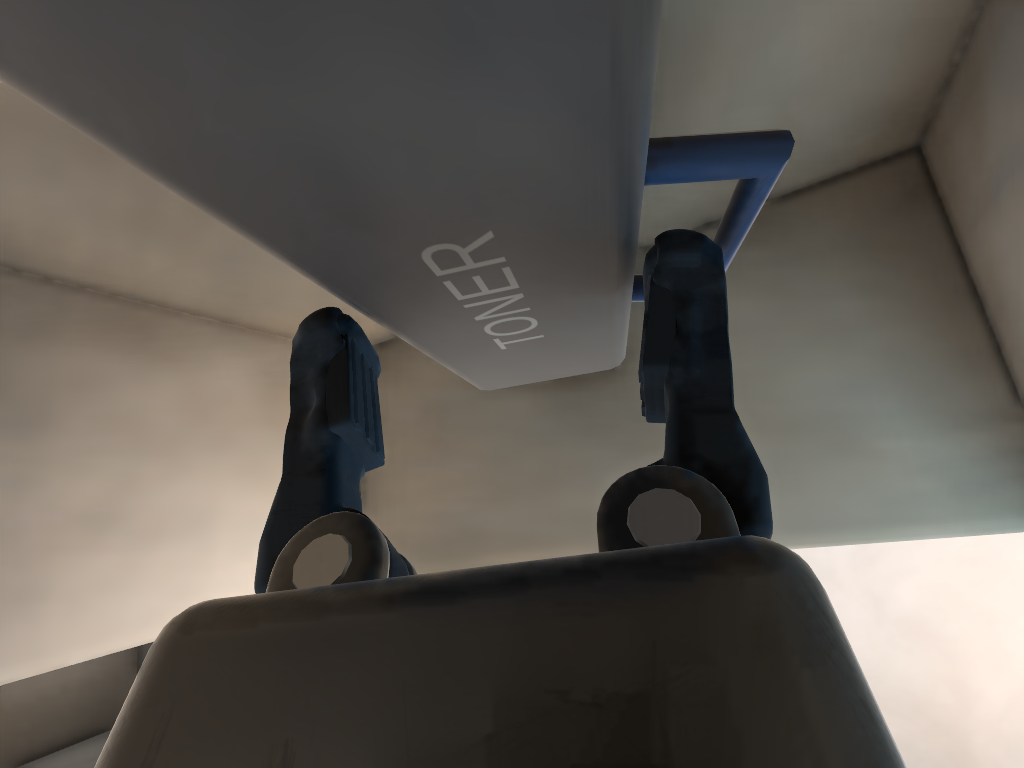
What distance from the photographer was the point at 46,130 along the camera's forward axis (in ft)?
0.44

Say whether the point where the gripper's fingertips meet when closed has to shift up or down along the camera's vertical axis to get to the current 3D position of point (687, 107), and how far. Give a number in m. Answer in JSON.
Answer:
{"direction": "up", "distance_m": 0.071}

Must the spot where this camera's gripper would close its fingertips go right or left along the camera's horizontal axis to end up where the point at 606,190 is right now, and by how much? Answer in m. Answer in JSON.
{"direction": "right", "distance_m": 0.018}

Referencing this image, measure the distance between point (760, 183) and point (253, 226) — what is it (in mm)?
83

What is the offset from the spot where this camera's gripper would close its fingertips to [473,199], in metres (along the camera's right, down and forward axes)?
(-0.003, -0.009, -0.047)

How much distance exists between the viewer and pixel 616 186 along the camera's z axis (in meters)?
0.08

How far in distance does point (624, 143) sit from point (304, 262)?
57mm

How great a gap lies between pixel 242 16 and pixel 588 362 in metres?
0.16

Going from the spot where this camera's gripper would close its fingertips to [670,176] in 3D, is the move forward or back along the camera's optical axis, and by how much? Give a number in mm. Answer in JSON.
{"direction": "back", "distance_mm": 38}

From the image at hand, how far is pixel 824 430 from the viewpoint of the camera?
0.20 m

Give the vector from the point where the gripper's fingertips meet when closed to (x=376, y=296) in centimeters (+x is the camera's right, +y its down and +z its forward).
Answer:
(-2.6, 0.1, -1.8)

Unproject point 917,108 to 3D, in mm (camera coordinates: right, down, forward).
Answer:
(147, -100, 175)

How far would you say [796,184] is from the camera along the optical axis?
8.37 inches

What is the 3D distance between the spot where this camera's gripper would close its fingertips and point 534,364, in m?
0.06

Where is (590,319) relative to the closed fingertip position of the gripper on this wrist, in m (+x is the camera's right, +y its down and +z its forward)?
(0.025, 0.001, 0.017)

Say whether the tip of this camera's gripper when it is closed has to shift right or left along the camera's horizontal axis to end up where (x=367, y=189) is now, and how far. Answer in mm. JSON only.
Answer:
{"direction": "left", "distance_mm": 18}

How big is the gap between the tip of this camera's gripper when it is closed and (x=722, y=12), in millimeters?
98

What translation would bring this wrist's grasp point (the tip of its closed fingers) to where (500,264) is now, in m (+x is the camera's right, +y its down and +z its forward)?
(0.001, -0.004, -0.024)

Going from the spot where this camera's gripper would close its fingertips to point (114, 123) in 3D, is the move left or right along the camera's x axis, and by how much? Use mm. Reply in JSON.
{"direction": "left", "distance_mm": 40}

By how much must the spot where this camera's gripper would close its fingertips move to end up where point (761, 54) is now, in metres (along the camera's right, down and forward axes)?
(0.076, -0.078, 0.021)
